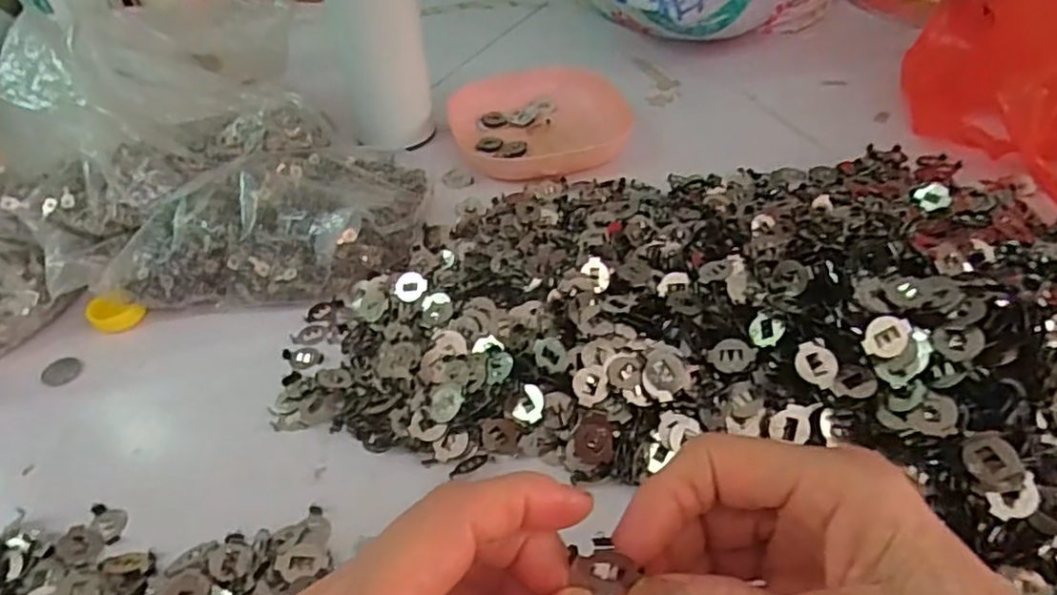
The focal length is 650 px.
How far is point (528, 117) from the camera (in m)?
0.505
